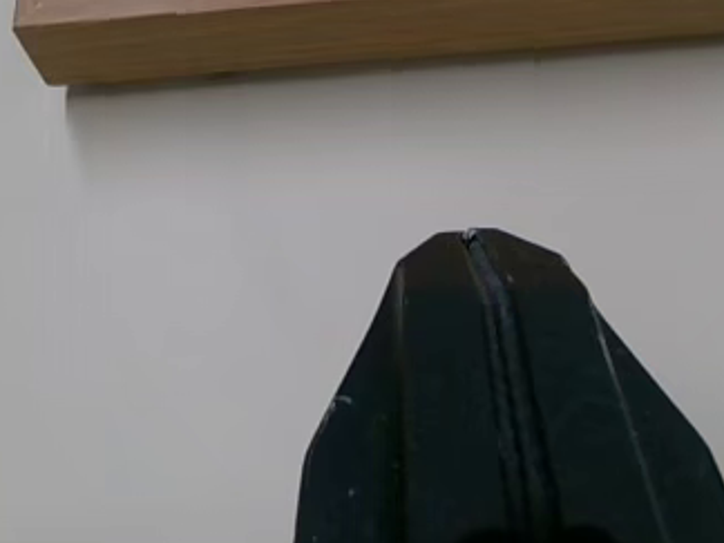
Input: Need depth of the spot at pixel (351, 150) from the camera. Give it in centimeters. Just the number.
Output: 18.3
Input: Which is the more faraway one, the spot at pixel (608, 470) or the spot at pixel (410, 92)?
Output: spot at pixel (410, 92)
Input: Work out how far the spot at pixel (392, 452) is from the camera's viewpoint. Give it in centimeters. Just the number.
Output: 6.6
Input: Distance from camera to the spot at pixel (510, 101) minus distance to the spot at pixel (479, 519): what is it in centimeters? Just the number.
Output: 12.9
